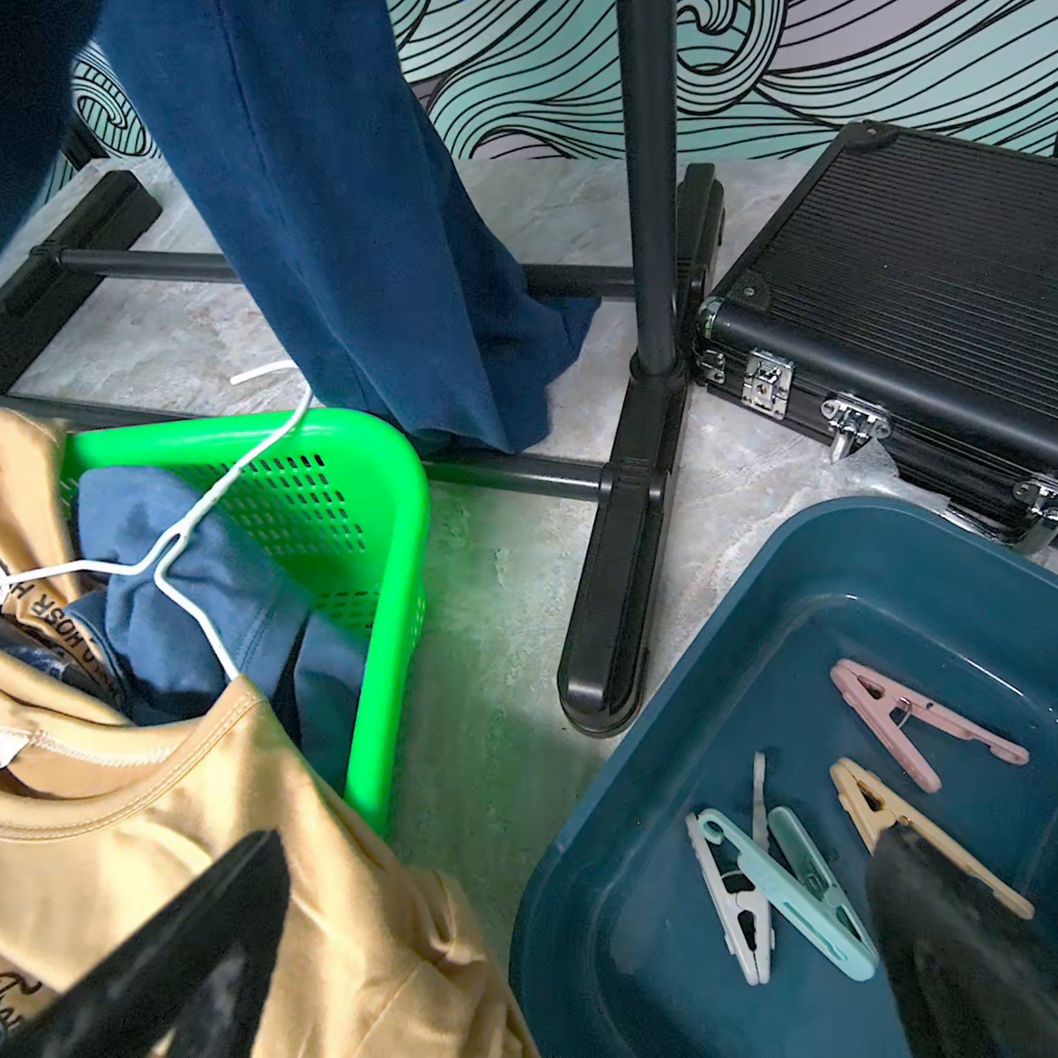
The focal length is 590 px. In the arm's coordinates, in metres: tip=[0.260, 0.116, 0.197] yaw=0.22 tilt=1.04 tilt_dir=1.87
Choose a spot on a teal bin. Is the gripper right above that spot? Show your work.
Teal bin: pixel (619, 825)
Going straight down, the gripper lands at: (626, 906)
Gap right in the picture ~ 0.000 m
Gap up in the picture ~ 0.027 m
Picture right, in the arm's axes = (cos(yaw), sin(yaw)) = (cos(0.22), sin(0.22)) = (0.976, 0.218)
Picture up, in the arm's axes = (-sin(yaw), cos(yaw)) = (-0.218, 0.976)
Move = gap right * picture right + gap up * picture up = 0.000 * (0.976, 0.218) + 0.027 * (-0.218, 0.976) = (-0.006, 0.026) m
Target = tip + move = (0.260, 0.116) + (-0.006, 0.026) = (0.254, 0.142) m
Distance to move = sqrt((-0.006)**2 + 0.026**2) = 0.027 m
Lined up (within 0.02 m)? 0.027 >= 0.02, so no
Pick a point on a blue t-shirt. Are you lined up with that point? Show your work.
Blue t-shirt: pixel (198, 587)
Going straight down, the gripper lands at: (626, 906)
Gap right in the picture ~ -0.181 m
Gap up in the picture ~ 0.109 m
Picture right, in the arm's axes = (cos(yaw), sin(yaw)) = (cos(0.22), sin(0.22)) = (0.976, 0.218)
Picture up, in the arm's axes = (-sin(yaw), cos(yaw)) = (-0.218, 0.976)
Move = gap right * picture right + gap up * picture up = -0.181 * (0.976, 0.218) + 0.109 * (-0.218, 0.976) = (-0.200, 0.067) m
Target = tip + move = (0.260, 0.116) + (-0.200, 0.067) = (0.060, 0.183) m
Distance to move = sqrt((-0.200)**2 + 0.067**2) = 0.211 m
Lined up (within 0.02 m)? 0.211 >= 0.02, so no
